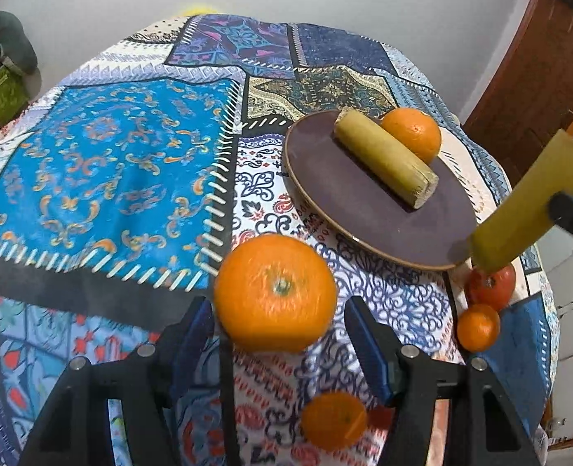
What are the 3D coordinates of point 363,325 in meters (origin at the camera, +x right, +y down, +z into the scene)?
(0.030, 0.036, 0.091)

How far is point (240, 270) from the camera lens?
0.112m

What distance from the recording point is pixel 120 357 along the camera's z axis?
0.098m

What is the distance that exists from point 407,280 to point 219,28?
47.6 cm

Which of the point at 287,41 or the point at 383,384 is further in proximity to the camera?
the point at 287,41

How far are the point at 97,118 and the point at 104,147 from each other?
1.77 inches

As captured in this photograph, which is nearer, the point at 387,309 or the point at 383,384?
the point at 383,384

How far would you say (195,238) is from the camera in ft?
0.508

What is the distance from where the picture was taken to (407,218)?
19.4 cm

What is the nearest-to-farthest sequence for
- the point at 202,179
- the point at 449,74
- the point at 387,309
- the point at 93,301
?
the point at 93,301, the point at 387,309, the point at 202,179, the point at 449,74

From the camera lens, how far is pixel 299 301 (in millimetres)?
106

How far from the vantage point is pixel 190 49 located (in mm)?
288

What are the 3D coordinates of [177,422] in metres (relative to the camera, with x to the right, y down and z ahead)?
(-0.056, 0.098, 0.095)

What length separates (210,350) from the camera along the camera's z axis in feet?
0.399

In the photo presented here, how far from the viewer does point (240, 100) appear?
0.859ft

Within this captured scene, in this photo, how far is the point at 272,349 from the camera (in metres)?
0.108

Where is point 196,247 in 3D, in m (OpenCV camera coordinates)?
(-0.056, 0.009, 0.152)

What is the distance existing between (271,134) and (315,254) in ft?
0.465

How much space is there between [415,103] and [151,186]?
43.0cm

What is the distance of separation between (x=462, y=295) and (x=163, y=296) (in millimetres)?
223

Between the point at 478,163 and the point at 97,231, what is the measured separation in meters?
0.460

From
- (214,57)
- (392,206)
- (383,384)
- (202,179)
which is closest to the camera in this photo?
(383,384)

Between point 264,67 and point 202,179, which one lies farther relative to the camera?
point 264,67
